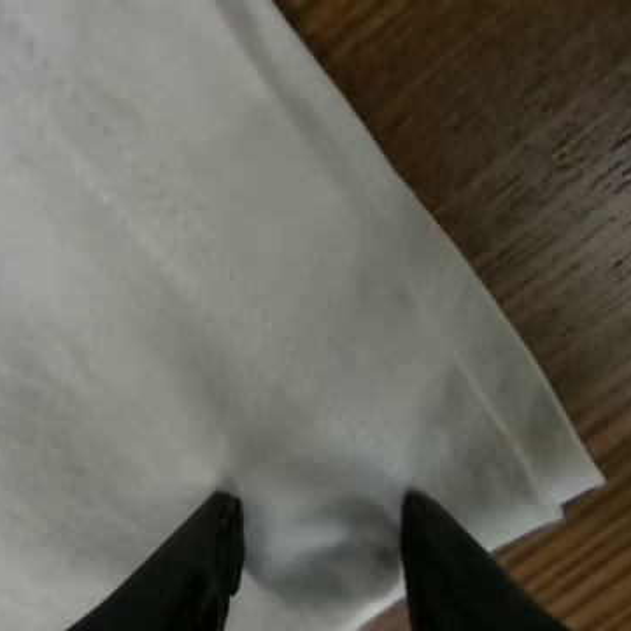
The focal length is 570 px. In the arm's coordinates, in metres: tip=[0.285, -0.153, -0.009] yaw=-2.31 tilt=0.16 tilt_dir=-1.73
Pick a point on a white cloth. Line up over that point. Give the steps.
White cloth: pixel (130, 304)
Spot straight below the gripper: (318, 507)
Gap right in the picture ≈ -0.027 m
Gap up in the picture ≈ 0.037 m
Picture right, in the arm's axes = (cos(yaw), sin(yaw)) = (cos(-2.31), sin(-2.31)) = (-0.674, -0.739)
Picture up, in the arm's axes = (-sin(yaw), cos(yaw)) = (0.739, -0.674)
Move = gap right · picture right + gap up · picture up = -0.027 · (-0.674, -0.739) + 0.037 · (0.739, -0.674) = (0.046, -0.005) m
New position = tip + move = (0.285, -0.153) + (0.046, -0.005) = (0.331, -0.158) m
Length of the move = √(0.046² + (-0.005)²) = 0.046 m
Lined up to begin with (within 0.02 m)? 0.046 ≥ 0.02, so no
